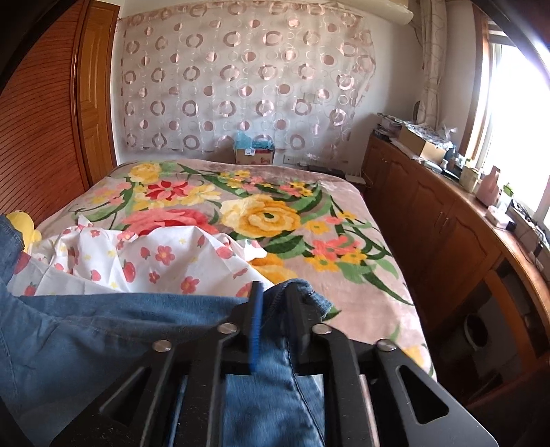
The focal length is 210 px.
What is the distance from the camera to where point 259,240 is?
78.4cm

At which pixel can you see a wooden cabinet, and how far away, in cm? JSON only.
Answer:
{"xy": [447, 220], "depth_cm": 85.5}

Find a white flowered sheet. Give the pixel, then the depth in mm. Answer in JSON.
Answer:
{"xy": [154, 258], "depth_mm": 550}

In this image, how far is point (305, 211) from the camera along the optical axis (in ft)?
3.19

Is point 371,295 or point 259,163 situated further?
point 259,163

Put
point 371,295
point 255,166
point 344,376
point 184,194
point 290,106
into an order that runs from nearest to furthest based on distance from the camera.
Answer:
1. point 344,376
2. point 371,295
3. point 184,194
4. point 255,166
5. point 290,106

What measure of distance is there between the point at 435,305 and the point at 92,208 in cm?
175.2

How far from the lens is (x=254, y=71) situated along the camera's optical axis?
1350mm

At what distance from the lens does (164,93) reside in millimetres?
1394

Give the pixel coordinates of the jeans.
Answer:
(85,329)

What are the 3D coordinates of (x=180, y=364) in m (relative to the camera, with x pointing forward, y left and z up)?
(0.066, 0.034, -0.047)

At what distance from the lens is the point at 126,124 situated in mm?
1535

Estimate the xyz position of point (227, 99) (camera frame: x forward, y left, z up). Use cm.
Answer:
(149.6, 36.8, 112.6)

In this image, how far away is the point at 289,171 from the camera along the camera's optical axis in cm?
127.7

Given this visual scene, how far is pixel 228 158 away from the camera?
1.81 m

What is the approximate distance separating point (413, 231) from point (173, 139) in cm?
202.4

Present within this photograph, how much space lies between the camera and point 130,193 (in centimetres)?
87.0

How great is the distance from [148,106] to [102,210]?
1.33 meters

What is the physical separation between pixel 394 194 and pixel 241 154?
1.17 m

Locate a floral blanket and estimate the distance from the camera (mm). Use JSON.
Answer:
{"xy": [275, 213], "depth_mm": 933}

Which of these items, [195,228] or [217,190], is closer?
[195,228]
